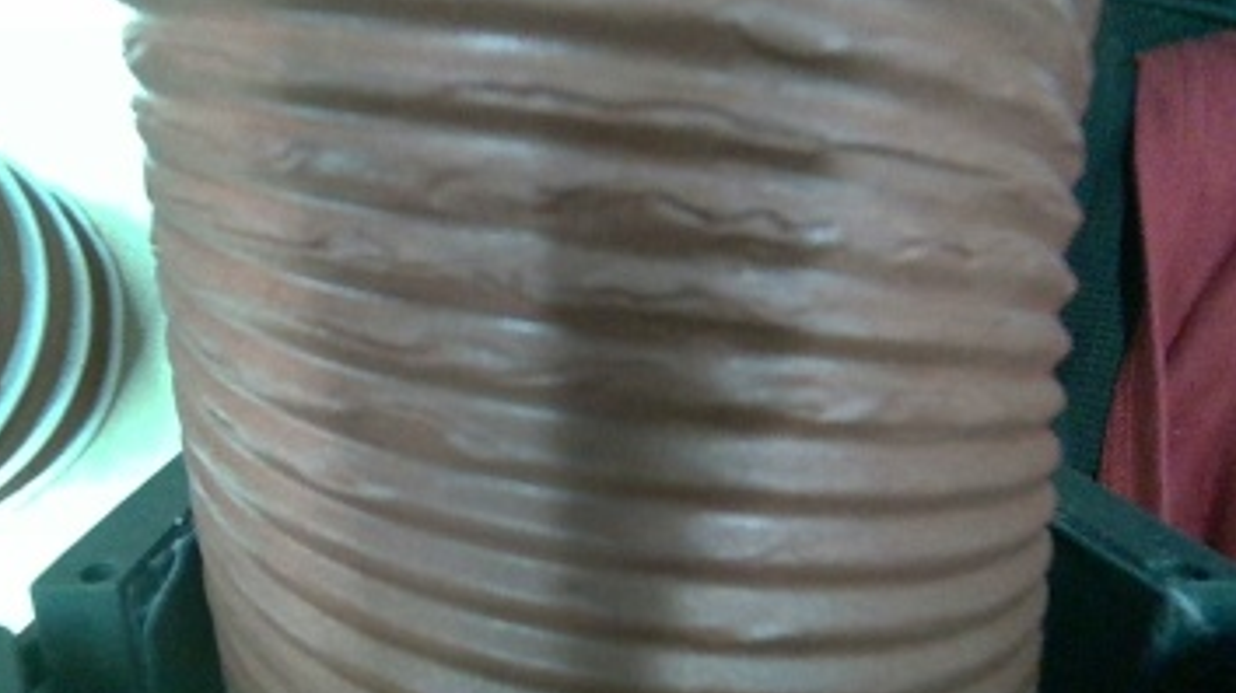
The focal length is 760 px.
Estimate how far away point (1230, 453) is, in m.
0.213
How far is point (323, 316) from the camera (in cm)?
4.9
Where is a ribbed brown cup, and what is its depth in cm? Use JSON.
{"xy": [625, 425], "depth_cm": 4.6}
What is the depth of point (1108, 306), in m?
0.228
